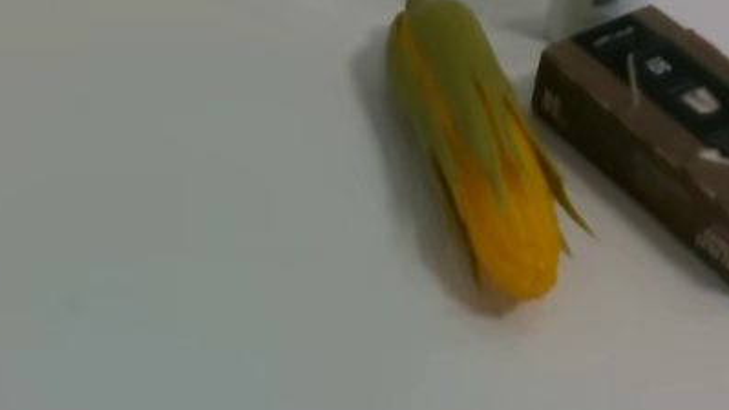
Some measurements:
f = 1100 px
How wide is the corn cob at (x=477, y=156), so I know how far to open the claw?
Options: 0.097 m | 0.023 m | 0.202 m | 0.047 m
0.047 m
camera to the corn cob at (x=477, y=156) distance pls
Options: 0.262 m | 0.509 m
0.509 m
